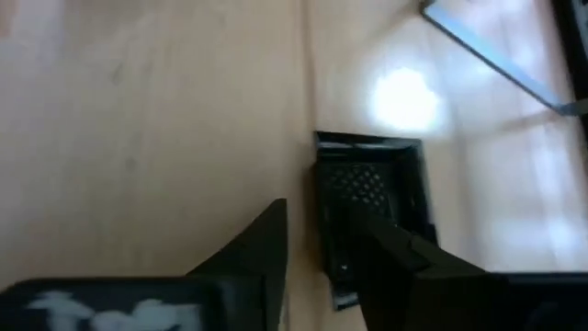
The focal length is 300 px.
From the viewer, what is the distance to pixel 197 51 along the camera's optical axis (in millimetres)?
107

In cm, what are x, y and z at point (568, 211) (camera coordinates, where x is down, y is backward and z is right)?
(4.0, -25.0, 23.3)

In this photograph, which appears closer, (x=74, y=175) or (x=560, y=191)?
(x=74, y=175)

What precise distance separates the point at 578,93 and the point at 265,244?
413mm

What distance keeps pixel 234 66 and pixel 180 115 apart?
3.0 centimetres

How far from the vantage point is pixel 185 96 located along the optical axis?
101 millimetres

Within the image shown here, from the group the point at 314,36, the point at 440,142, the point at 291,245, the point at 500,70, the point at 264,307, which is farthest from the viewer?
the point at 500,70

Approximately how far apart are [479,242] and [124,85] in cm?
19.5

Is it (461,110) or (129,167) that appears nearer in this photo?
(129,167)

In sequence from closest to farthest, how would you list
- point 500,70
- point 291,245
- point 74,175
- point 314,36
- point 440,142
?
point 74,175, point 291,245, point 314,36, point 440,142, point 500,70

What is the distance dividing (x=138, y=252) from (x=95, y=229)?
0.013 m

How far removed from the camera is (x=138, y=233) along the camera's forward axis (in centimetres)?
8.6

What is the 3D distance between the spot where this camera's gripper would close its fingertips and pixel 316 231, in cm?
1.2

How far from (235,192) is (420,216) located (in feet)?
0.261

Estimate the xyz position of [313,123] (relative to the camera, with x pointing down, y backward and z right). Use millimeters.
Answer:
(-17, -128, 9)

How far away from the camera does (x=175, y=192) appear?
0.307 feet

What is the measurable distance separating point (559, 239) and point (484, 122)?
0.117 metres

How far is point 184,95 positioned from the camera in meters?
0.101

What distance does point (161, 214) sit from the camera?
0.296 feet

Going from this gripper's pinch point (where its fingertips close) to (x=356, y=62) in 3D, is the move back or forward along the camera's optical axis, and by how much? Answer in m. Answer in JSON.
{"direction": "forward", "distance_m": 0.041}

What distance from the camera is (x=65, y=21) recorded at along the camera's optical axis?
87 millimetres

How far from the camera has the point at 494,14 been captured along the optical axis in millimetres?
253

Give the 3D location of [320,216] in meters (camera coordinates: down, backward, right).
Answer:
(0.020, -0.117, 0.011)

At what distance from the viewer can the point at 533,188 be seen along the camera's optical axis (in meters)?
0.225

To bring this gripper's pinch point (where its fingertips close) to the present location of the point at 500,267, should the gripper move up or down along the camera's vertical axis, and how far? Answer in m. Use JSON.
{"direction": "down", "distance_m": 0.044}

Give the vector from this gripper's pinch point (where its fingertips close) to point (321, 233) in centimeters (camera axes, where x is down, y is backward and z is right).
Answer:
(0.8, -0.7, 0.1)
